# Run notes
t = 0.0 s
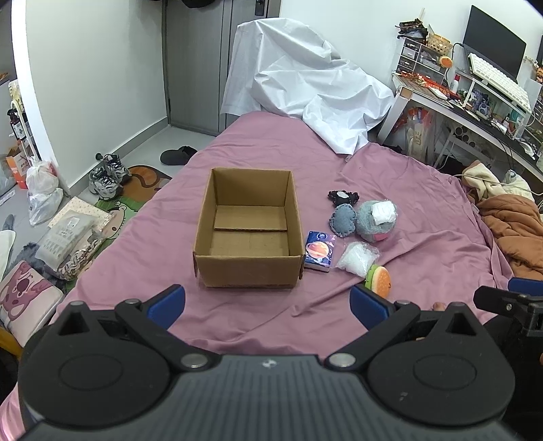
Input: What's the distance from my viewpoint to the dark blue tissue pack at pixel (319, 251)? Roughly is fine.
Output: 0.43 metres.
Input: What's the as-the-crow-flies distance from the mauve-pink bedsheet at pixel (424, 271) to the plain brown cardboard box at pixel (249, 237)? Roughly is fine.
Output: 0.36 metres.
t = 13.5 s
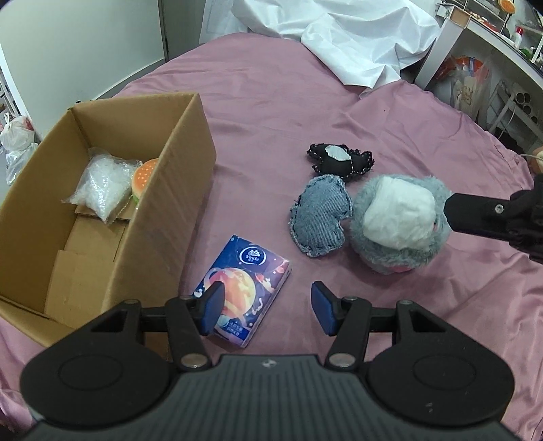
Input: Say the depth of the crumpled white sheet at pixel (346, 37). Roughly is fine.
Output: 0.47 metres.
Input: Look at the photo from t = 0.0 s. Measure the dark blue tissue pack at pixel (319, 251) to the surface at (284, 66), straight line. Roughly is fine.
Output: 0.78 metres.
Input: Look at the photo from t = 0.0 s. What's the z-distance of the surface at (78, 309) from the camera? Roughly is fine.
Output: 0.07 metres.
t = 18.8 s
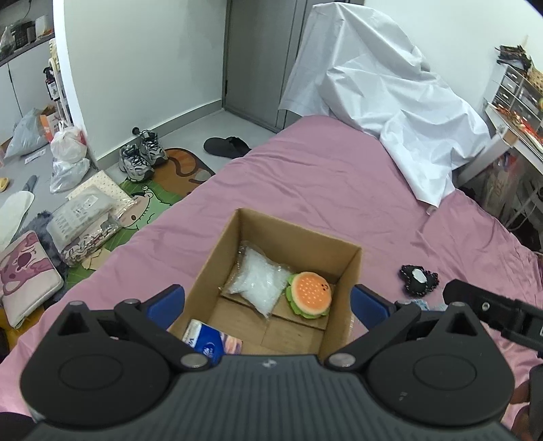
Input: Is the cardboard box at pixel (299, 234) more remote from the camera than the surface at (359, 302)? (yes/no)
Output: Yes.
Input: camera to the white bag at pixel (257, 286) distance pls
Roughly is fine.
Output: 0.30 metres.
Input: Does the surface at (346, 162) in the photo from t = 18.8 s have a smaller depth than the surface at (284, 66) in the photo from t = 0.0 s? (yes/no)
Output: Yes.
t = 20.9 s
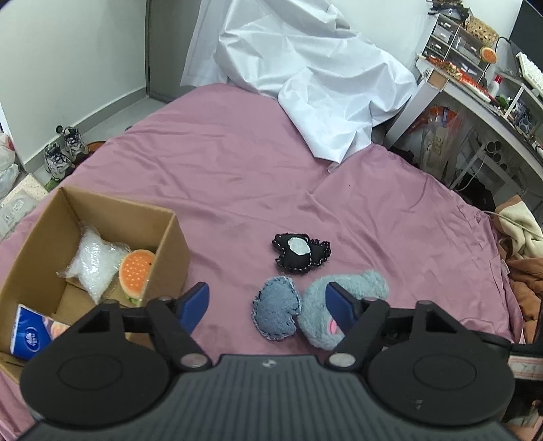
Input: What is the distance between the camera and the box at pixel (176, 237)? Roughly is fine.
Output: 0.22 metres.
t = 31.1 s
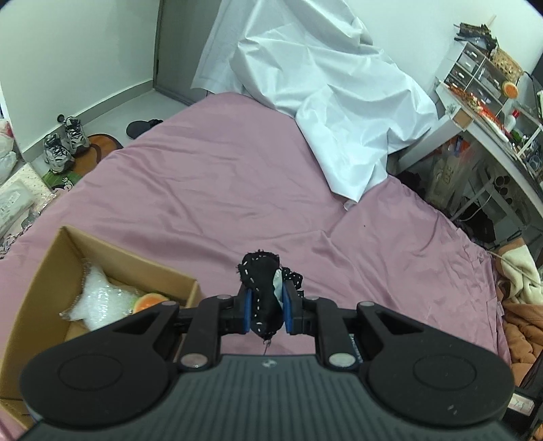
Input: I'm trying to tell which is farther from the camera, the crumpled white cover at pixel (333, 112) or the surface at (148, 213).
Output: The crumpled white cover at pixel (333, 112).
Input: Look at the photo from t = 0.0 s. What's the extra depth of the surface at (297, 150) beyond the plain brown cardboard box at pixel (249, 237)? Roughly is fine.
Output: 0.22 metres.
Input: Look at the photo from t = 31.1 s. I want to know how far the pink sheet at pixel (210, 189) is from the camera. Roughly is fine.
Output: 0.37 metres.
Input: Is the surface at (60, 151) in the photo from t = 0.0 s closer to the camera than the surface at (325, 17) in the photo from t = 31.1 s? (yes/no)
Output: No.
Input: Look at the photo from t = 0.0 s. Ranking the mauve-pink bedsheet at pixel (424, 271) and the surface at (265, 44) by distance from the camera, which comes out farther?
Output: The surface at (265, 44).
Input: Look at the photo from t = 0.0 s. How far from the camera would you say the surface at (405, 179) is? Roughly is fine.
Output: 0.65 metres.
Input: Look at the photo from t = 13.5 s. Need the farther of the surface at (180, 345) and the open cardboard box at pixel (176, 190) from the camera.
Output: The open cardboard box at pixel (176, 190).
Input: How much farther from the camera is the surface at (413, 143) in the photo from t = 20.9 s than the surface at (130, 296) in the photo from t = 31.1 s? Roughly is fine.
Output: 0.63 metres.
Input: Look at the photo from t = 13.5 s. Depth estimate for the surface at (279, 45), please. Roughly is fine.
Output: 0.44 metres.
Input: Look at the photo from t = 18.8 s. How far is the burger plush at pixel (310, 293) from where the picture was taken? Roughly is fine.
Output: 0.29 metres.
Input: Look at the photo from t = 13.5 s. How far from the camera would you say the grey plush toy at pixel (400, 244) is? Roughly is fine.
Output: 0.15 metres.
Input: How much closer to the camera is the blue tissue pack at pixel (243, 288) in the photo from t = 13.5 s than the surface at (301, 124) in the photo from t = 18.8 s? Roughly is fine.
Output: 0.43 metres.
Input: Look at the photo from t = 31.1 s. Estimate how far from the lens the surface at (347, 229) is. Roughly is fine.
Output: 0.38 metres.
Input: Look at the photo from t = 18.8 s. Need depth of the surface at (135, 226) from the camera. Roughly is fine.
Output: 0.89 metres.
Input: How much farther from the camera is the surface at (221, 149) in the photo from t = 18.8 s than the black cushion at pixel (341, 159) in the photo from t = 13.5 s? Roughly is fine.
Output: 0.96 metres.
